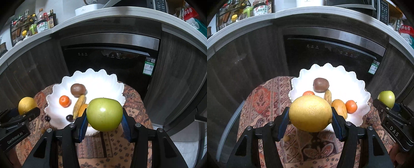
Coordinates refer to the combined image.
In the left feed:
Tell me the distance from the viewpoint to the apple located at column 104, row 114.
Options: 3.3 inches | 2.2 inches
3.3 inches
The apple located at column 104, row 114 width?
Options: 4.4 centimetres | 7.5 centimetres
4.4 centimetres
